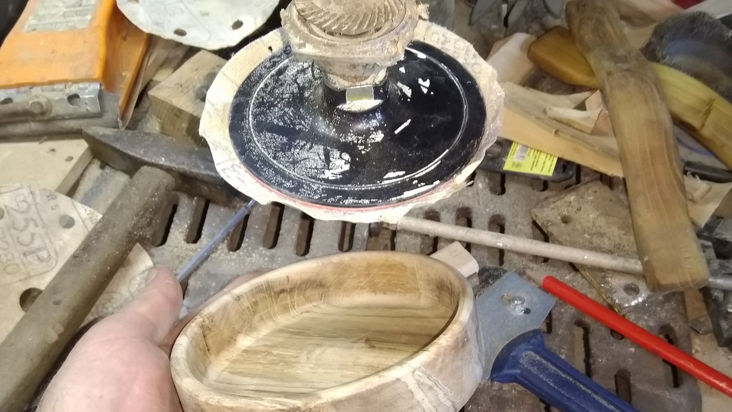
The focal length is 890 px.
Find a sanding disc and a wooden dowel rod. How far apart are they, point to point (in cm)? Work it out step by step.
Sanding disc: at (346, 145), depth ≈ 59.0 cm
Wooden dowel rod: at (541, 249), depth ≈ 63.1 cm
Gap across the image ≈ 15.1 cm
Depth gap = 63.1 − 59.0 = 4.1 cm
Distance = √(gap across the image² + depth gap²) = √(15.1² + 4.1²) = 15.6 cm
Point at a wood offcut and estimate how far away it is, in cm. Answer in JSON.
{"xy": [716, 138], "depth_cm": 66.6}
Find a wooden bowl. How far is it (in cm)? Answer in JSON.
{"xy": [329, 363], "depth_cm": 49.7}
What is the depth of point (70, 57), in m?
0.72
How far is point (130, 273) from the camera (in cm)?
63.7
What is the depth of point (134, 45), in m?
0.76
